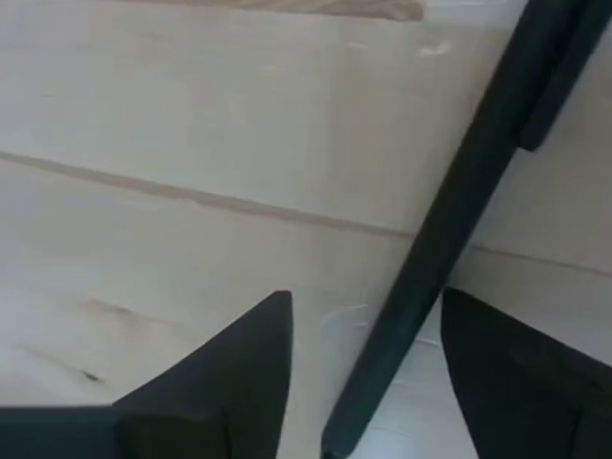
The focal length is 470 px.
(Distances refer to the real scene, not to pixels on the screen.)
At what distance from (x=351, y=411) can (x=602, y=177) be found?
0.08 m

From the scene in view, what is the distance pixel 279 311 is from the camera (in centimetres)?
9.3

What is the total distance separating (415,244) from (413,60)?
37 mm

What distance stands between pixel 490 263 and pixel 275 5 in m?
0.07

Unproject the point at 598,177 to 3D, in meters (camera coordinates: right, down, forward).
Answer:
(0.053, -0.009, 0.084)

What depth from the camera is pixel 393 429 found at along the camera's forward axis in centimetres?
12.1

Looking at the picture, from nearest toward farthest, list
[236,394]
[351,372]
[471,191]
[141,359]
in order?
1. [236,394]
2. [471,191]
3. [351,372]
4. [141,359]

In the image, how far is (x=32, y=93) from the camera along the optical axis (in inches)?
4.97

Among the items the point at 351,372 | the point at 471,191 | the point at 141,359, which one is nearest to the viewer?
the point at 471,191

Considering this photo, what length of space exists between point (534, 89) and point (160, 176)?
8.7 centimetres

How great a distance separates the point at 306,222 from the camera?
10.9 centimetres

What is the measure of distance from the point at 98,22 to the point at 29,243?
7.3 cm

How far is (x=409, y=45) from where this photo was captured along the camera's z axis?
8.8 centimetres

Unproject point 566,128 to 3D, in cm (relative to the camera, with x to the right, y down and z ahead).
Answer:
(4.7, -1.8, 8.3)

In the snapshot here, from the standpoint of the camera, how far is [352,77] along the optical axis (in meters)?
0.09

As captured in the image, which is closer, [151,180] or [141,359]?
[151,180]

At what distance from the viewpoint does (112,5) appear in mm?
108

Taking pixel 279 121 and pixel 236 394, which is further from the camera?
pixel 279 121

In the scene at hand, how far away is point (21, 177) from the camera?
0.14 m

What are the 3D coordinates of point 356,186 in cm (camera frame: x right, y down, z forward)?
(1.1, -0.9, 10.2)

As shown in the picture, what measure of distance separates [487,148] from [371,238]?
0.104ft

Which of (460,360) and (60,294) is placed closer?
(460,360)

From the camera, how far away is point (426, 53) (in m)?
0.09
